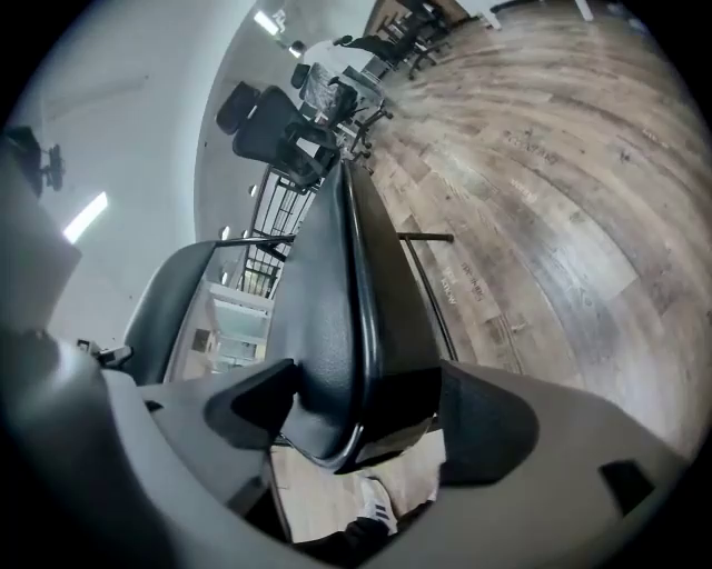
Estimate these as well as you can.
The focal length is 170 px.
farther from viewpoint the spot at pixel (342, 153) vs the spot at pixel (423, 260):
the spot at pixel (342, 153)
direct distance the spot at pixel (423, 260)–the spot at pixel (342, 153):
47.1 inches
